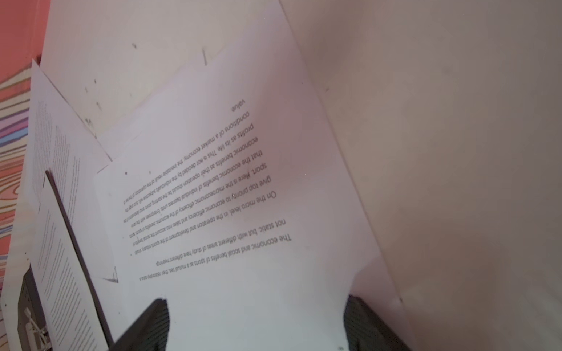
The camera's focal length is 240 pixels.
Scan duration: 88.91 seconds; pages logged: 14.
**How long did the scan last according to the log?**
The scan lasted 88.91 seconds.

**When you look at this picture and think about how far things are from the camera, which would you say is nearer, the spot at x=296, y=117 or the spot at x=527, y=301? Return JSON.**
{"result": "spot at x=527, y=301"}

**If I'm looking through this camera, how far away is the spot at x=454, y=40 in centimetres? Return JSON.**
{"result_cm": 7.8}

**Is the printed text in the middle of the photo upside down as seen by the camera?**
Yes, it is

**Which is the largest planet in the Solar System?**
Jupiter

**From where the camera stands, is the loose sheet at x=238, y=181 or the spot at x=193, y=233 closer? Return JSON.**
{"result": "loose sheet at x=238, y=181"}

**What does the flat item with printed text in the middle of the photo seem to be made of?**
Paper

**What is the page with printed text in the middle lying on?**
A pale, flat surface

